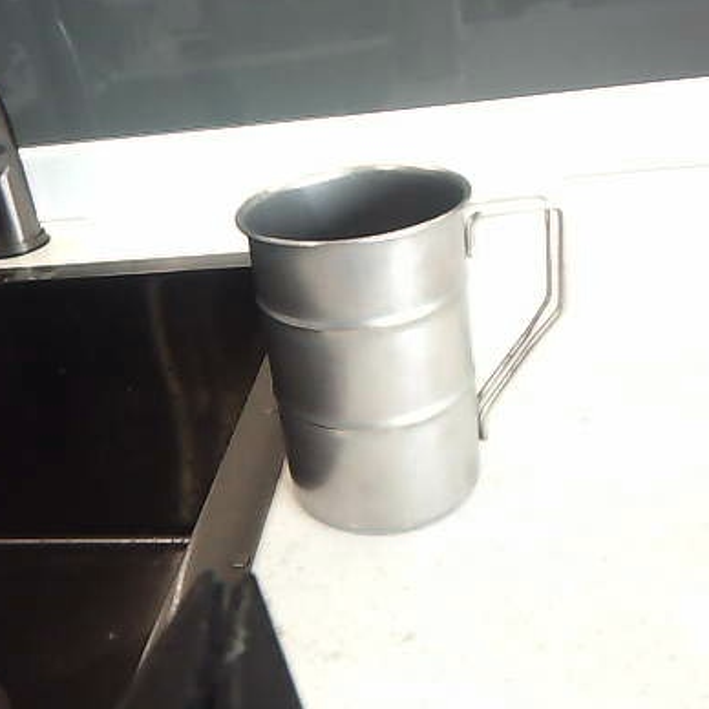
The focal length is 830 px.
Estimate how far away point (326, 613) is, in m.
0.246
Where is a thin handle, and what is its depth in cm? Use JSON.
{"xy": [516, 205], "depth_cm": 54.3}
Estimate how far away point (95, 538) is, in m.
0.573
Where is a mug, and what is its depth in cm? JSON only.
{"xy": [362, 251], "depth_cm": 23.0}
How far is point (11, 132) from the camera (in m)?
0.581
